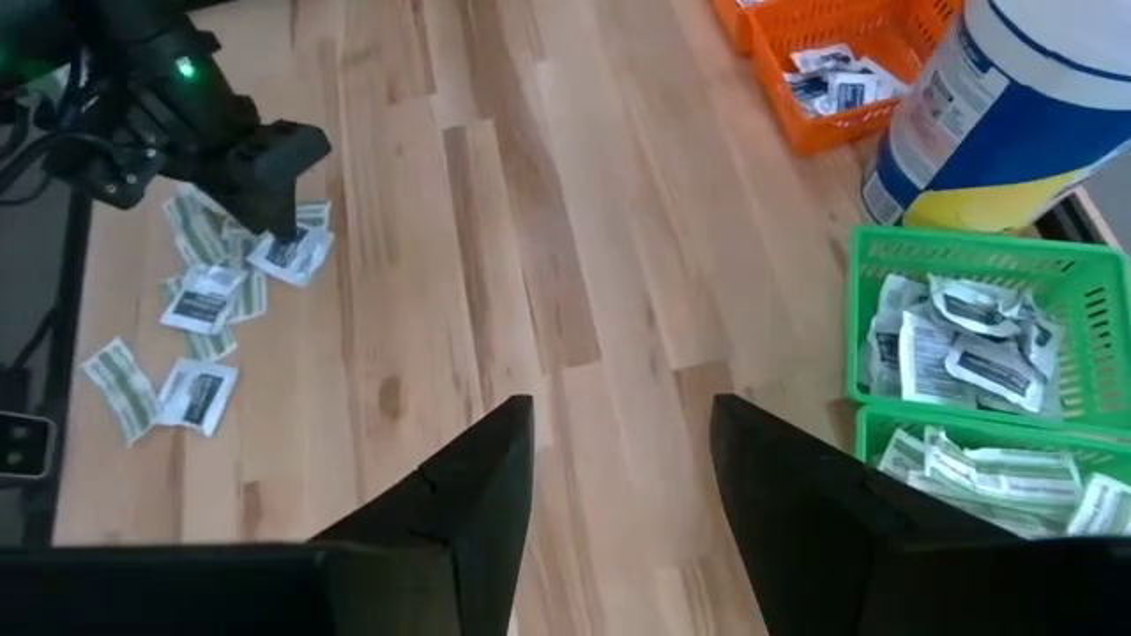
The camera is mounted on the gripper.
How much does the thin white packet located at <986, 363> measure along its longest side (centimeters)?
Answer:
5.4
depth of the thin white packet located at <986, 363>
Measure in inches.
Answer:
13.0
